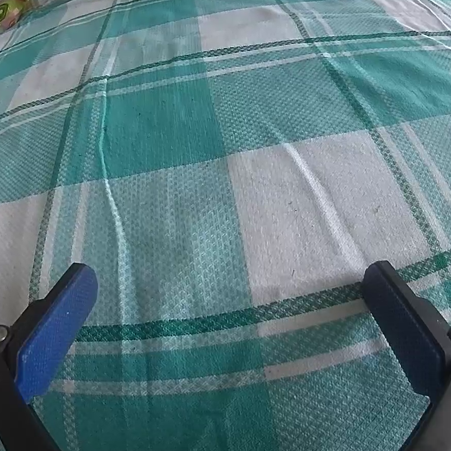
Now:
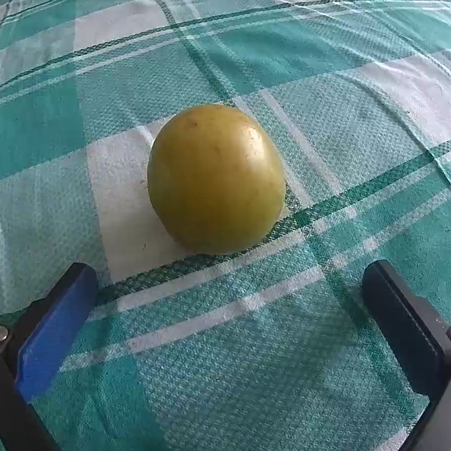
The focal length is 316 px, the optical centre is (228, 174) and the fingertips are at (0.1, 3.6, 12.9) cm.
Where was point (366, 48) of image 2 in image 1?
out of view
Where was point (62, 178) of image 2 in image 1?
[201, 188]
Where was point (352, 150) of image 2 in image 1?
out of view
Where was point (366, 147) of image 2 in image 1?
out of view
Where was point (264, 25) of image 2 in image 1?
[397, 52]
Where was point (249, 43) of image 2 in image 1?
[385, 70]
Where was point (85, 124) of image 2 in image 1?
[224, 132]
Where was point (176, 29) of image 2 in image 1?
[311, 44]
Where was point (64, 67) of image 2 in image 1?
[194, 67]
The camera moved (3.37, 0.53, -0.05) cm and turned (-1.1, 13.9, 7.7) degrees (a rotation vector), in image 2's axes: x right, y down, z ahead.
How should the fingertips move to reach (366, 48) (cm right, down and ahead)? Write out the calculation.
In image 1: out of view, so can't triangulate
Estimated depth ≈ 20.3 cm
Right of the camera ≈ 10.2 cm
Down from the camera ≈ -9.3 cm
From the fingertips = (right, down, depth) − fingertips = (10.2, -9.3, 20.3) − (0.1, 3.6, 12.9) = (10.1, -12.9, 7.4) cm
Would the fingertips close on that exact spot? no
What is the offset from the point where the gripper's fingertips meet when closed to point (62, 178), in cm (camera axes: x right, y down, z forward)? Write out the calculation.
In image 1: (201, 188)
Lens distortion: too large to triangulate
Estimated depth ≈ 13.7 cm
Right of the camera ≈ -7.9 cm
Down from the camera ≈ 0.2 cm
From the fingertips = (right, down, depth) − fingertips = (-7.9, 0.2, 13.7) − (0.1, 3.6, 12.9) = (-8.0, -3.4, 0.8) cm
Would the fingertips close on that exact spot? no
